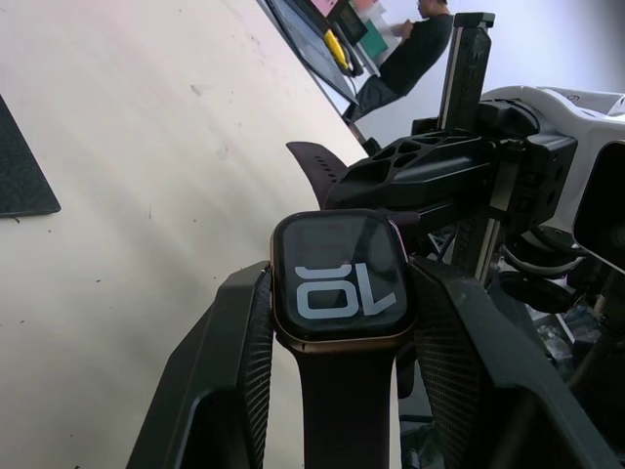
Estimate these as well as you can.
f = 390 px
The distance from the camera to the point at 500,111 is 14.7 cm.
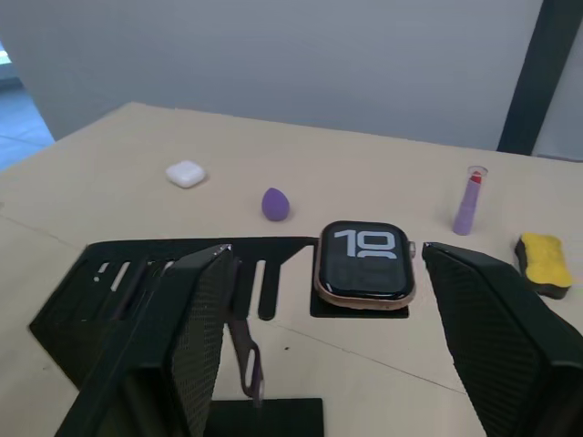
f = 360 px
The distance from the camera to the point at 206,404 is 7.5 cm.
